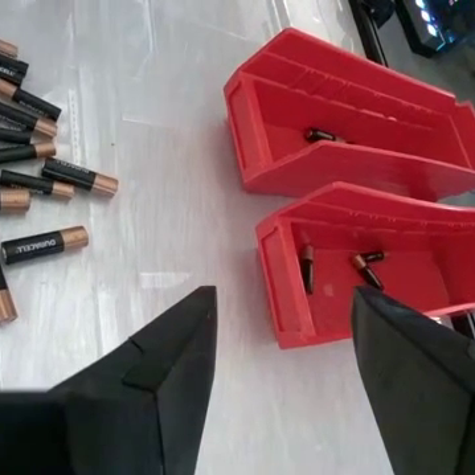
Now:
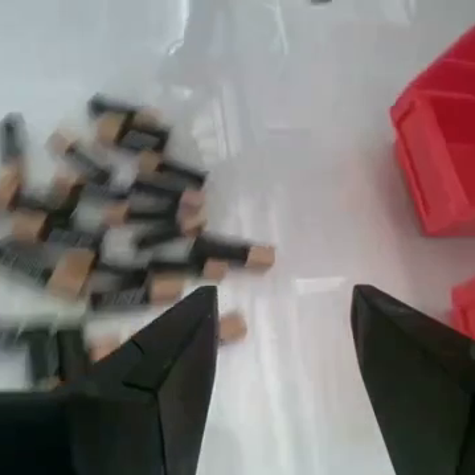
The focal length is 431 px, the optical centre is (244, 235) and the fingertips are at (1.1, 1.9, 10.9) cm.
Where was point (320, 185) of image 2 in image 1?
[162, 140]
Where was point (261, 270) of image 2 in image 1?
[104, 198]
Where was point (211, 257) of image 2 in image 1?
[58, 181]
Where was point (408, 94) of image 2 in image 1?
[236, 75]
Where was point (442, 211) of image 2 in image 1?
[255, 167]
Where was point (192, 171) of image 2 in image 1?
[46, 106]
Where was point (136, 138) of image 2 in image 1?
out of view
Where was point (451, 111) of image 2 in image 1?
[270, 96]
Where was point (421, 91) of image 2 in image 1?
[246, 74]
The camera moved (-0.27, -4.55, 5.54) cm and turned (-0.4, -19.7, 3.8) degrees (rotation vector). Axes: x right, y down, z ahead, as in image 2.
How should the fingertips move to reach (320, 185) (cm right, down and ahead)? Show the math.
Same point in image 1: (162, 140)
Lens distortion: small
Corrected for the turn = (162, 140) rotated by (0.4, 19.7, -3.8) degrees = (305, 138)
Disparity in y = 138 − 185 = -47 px
Pixels from centre = 138 − 235 = -97 px
Depth = (focal length × move down − pixels from centre × move ahead) ÷ disparity = (431 × (-4.55) − (-97) × 5.54) ÷ (-47) = (-1961.05 − (-537.38)) ÷ (-47) = -1423.67 ÷ (-47) = 30.3 cm
Right of the camera = (x − centre x) × depth ÷ focal length = (320 − 244) × 30.3 ÷ 431 = 5.3 cm
Down from the camera = (y − centre y) × depth ÷ focal length = (185 − 235) × 30.3 ÷ 431 = -3.5 cm
Offset = (right, down, depth) − fingertips = (5.3, -3.5, 30.3) − (1.1, 1.9, 10.9) = (4.2, -5.4, 19.4) cm
Between the fingers? no
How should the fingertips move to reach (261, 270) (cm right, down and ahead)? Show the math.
Same point in image 1: (104, 198)
Lens distortion: small
Corrected for the turn = (104, 198) rotated by (0.4, 19.7, -3.8) degrees = (255, 201)
Disparity in y = 201 − 270 = -69 px
Pixels from centre = 201 − 235 = -34 px
Depth = (focal length × move down − pixels from centre × move ahead) ÷ disparity = (431 × (-4.55) − (-34) × 5.54) ÷ (-69) = (-1961.05 − (-188.36)) ÷ (-69) = -1772.69 ÷ (-69) = 25.7 cm
Right of the camera = (x − centre x) × depth ÷ focal length = (261 − 244) × 25.7 ÷ 431 = 1.0 cm
Down from the camera = (y − centre y) × depth ÷ focal length = (270 − 235) × 25.7 ÷ 431 = 2.1 cm
Offset = (right, down, depth) − fingertips = (1.0, 2.1, 25.7) − (1.1, 1.9, 10.9) = (-0.1, 0.2, 14.8) cm
Between the fingers? no
